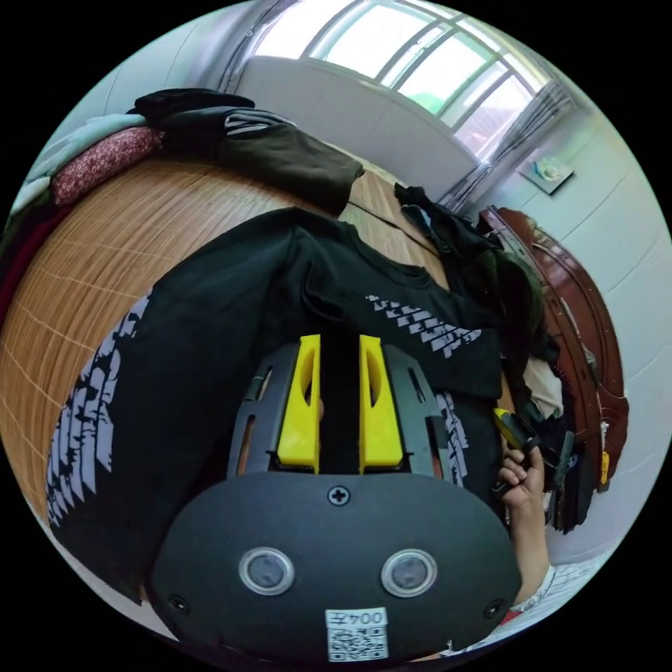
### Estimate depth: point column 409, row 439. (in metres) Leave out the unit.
0.066

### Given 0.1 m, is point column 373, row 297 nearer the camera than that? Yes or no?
no

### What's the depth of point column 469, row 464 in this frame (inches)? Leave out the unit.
7.9

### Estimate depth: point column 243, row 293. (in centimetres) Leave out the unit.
15.4

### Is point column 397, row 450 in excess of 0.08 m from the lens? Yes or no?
no

